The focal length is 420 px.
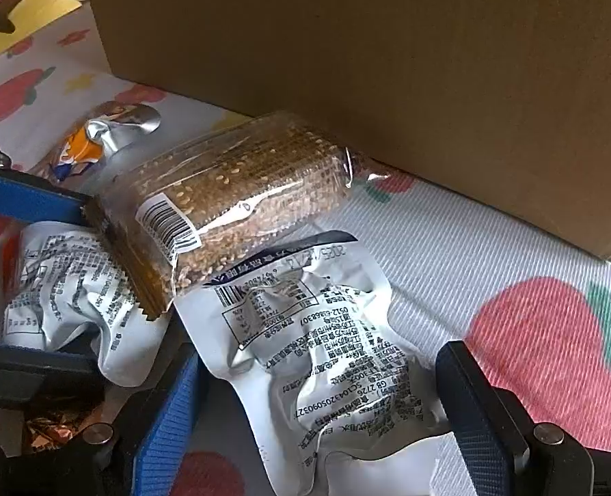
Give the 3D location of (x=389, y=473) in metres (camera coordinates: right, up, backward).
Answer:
(0.020, -0.055, -0.091)

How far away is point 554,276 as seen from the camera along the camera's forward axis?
0.452 ft

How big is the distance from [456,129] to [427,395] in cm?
9.3

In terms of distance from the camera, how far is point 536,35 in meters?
0.098

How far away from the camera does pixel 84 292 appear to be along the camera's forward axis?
0.119 m

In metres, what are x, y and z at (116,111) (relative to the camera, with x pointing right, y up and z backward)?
(-0.097, 0.069, -0.193)

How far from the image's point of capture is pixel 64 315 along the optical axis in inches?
4.54

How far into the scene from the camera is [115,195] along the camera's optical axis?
135 mm

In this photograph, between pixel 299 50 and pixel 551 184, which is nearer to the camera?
pixel 551 184

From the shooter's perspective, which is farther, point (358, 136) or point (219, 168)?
point (358, 136)

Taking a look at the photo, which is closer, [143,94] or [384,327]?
[384,327]

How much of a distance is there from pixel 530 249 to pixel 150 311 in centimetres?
13.7

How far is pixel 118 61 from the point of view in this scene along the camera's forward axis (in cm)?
22.9

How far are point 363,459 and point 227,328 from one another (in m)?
0.053

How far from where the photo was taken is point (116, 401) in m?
0.116

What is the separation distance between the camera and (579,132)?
111mm

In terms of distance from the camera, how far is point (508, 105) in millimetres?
121

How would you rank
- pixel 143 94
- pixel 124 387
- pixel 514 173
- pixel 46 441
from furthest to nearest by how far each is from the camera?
pixel 143 94 > pixel 514 173 > pixel 124 387 > pixel 46 441

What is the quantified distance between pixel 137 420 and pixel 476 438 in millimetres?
74

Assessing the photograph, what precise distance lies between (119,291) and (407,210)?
0.357ft

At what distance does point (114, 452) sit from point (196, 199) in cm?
8.0

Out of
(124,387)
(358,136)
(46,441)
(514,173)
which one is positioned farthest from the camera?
(358,136)

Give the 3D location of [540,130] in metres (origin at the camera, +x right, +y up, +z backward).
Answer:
(0.078, 0.039, -0.120)
